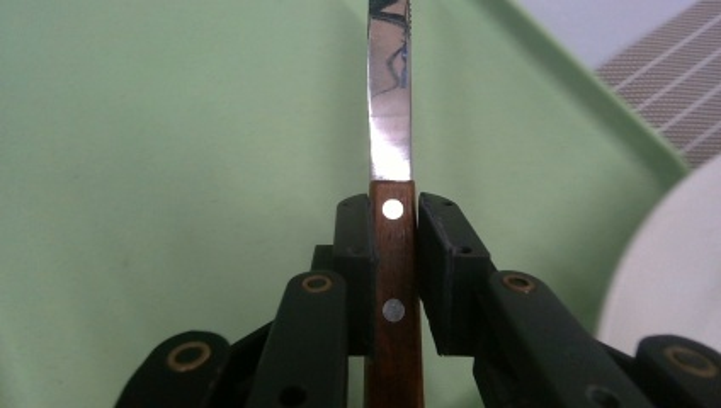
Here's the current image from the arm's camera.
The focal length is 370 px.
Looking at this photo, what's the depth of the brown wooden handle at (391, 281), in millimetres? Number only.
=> 89
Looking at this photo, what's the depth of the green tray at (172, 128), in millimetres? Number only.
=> 171
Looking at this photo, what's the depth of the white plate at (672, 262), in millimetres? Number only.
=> 114
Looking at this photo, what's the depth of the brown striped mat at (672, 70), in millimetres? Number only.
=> 167
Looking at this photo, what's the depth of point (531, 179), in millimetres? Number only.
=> 157
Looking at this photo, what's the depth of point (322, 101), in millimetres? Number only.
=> 172
